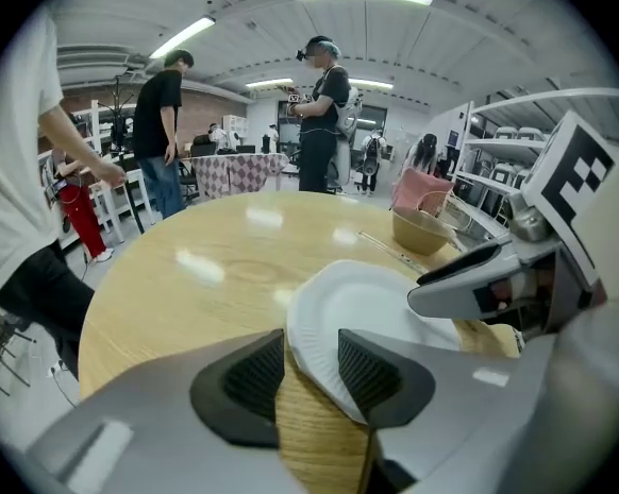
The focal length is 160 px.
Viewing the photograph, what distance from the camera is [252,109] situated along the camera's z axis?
4386 mm

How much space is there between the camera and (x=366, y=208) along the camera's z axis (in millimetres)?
406

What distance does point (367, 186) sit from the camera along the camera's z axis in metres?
4.309

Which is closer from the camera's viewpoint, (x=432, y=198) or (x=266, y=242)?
(x=266, y=242)

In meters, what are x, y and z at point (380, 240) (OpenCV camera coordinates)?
(0.121, -0.012, 0.263)

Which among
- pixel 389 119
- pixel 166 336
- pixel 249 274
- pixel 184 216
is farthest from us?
pixel 389 119

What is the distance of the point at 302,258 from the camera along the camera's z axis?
0.646ft

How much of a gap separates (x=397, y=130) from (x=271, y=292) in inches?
221.39

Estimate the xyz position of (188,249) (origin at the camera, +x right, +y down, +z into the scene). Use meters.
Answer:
(-0.160, 0.001, 0.184)

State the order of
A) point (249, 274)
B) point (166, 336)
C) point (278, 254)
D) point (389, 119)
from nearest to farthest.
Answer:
1. point (166, 336)
2. point (249, 274)
3. point (278, 254)
4. point (389, 119)

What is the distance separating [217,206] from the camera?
31.2cm

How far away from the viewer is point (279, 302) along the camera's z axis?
0.139 m

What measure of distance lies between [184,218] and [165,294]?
0.190m

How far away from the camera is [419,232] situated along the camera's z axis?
0.208 m

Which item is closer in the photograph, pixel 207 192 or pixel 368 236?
pixel 368 236

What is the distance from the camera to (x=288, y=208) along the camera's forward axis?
1.106 ft

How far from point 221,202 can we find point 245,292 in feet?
0.918

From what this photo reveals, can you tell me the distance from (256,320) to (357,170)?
5758mm

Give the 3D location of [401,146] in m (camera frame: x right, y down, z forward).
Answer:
(2.617, -2.913, 3.847)

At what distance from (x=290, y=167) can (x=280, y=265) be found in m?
5.788

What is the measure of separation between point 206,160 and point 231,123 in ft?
14.516

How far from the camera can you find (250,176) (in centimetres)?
132.5
